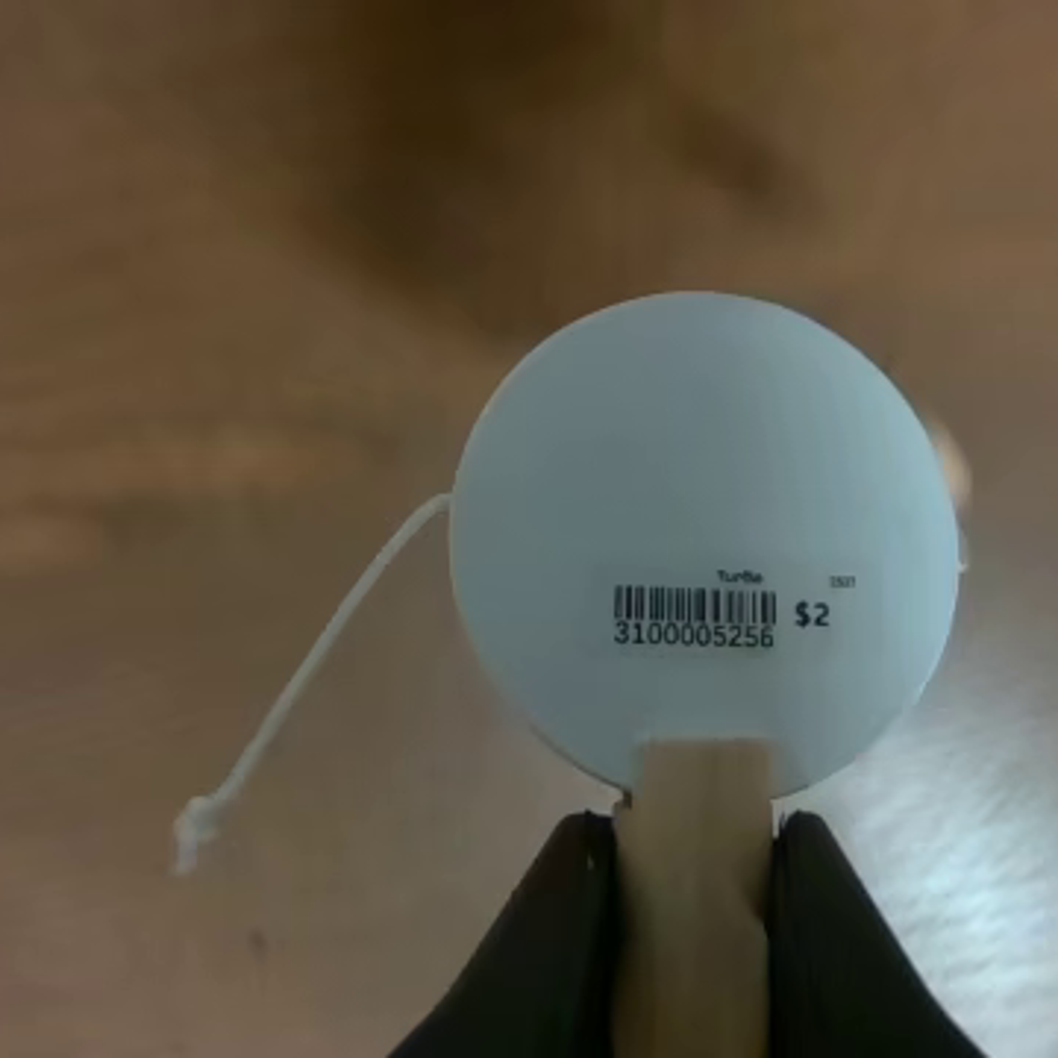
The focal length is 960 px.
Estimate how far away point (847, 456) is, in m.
0.090
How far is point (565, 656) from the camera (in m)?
0.087
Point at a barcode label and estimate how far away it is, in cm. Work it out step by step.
Pixel: (645, 603)
Opposite edges: (615, 602), (773, 609)
Apparent size = √((773 − 615)² + (609 − 602)²) = 158 px
True size ≈ 1.5 cm
Distance = focal length × true size ÷ apparent size = 960 × 1.5 ÷ 158 = 9.1 cm
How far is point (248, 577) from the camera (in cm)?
21.4
